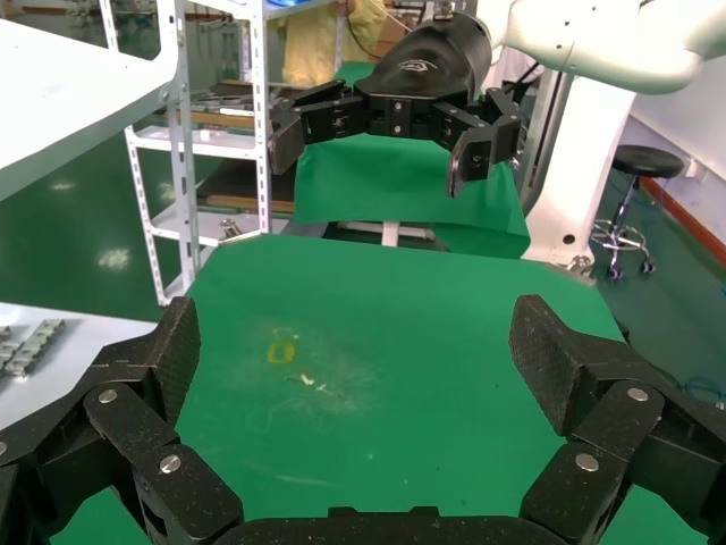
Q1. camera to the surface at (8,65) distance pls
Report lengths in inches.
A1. Estimated at 20.7 in.

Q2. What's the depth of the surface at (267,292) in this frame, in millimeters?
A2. Maybe 742 mm.

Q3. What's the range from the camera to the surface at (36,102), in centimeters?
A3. It's about 45.0 cm away.

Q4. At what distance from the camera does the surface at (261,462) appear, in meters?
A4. About 0.493 m.

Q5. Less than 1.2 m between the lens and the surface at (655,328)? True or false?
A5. false

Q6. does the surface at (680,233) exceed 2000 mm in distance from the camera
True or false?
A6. true

